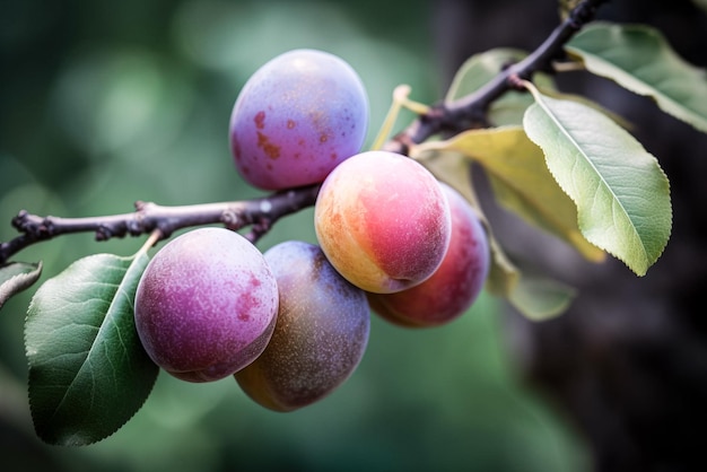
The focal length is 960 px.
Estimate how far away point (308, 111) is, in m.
0.29
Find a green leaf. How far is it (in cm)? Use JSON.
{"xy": [86, 351], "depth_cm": 26.0}
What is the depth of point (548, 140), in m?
0.28
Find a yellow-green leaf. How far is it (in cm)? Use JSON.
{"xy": [523, 181], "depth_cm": 31.2}
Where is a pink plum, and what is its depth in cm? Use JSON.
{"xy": [446, 277], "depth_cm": 29.6}
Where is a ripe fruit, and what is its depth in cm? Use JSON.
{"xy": [308, 331], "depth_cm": 26.9}
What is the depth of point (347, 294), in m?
0.28
